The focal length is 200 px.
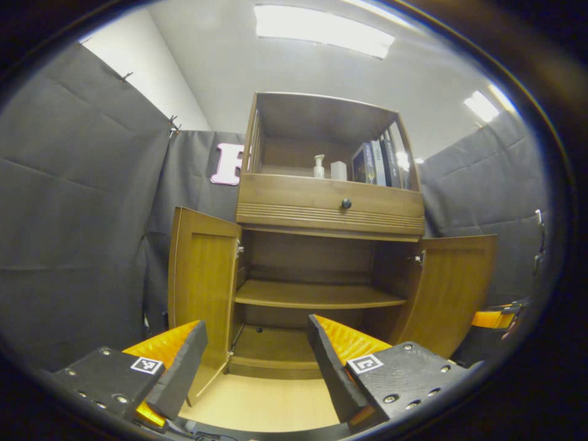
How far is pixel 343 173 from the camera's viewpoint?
84.2cm

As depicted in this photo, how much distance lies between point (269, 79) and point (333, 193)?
2.24 m

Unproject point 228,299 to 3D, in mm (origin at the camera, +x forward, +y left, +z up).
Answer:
(467, 168, -245)

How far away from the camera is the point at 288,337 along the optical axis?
73.2 cm

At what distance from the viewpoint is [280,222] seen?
1.718ft

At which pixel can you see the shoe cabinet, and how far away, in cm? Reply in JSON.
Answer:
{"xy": [329, 201], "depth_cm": 54.8}

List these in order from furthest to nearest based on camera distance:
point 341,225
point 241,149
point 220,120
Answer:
point 220,120 > point 241,149 > point 341,225

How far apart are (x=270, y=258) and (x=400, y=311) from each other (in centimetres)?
61.0

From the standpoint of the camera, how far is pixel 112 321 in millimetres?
497

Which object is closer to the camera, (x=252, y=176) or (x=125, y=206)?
(x=252, y=176)

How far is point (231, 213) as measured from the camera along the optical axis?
1.07m

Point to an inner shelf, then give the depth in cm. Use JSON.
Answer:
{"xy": [317, 295], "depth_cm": 62.1}

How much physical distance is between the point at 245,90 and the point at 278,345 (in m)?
2.82

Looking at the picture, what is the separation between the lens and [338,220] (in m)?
0.54

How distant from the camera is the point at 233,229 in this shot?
0.46 m

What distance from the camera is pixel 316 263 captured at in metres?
0.88

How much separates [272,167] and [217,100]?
2.09 meters

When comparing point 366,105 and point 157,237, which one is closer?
point 366,105

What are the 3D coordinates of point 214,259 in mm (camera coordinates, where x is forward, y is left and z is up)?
(353, 155, -88)
